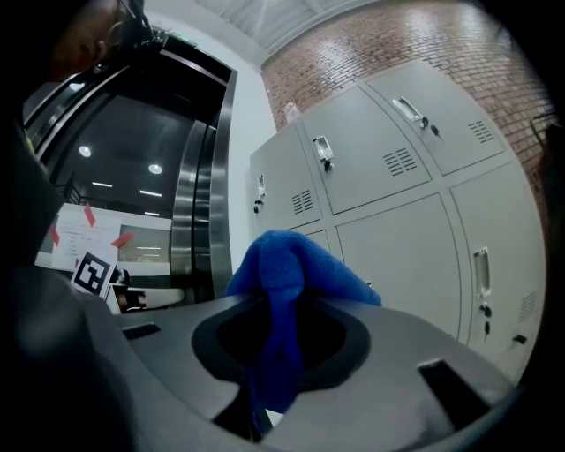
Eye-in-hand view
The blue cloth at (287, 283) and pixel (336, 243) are 274 millimetres apart.
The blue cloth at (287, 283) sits 83 millimetres from the camera.
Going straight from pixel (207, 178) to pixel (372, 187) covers 569 millimetres.
